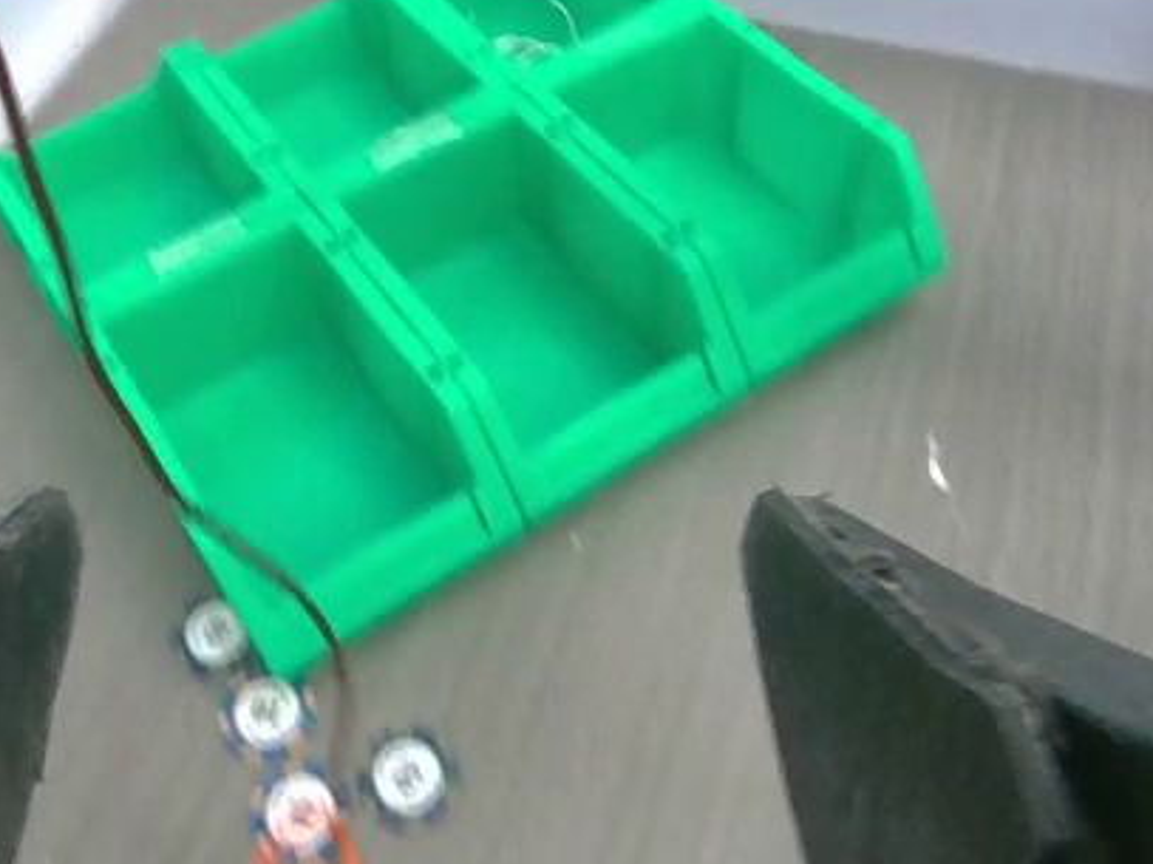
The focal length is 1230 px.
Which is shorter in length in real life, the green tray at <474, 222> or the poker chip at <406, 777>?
the poker chip
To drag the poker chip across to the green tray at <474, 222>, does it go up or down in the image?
up
